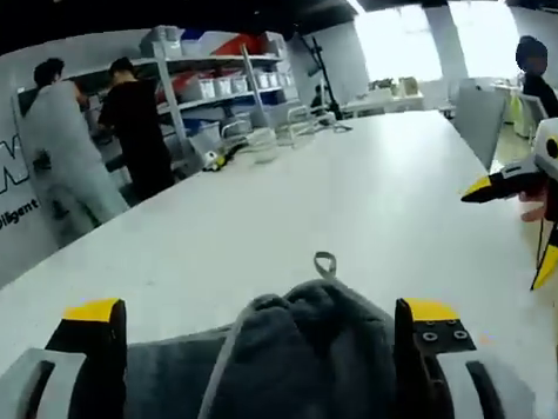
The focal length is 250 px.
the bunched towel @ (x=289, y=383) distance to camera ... 0.152 meters
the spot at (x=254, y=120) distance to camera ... 3.376 meters
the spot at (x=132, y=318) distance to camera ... 0.303 meters
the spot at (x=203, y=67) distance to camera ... 2.993 meters
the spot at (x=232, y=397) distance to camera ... 0.140 meters
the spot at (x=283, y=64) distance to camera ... 4.507 meters
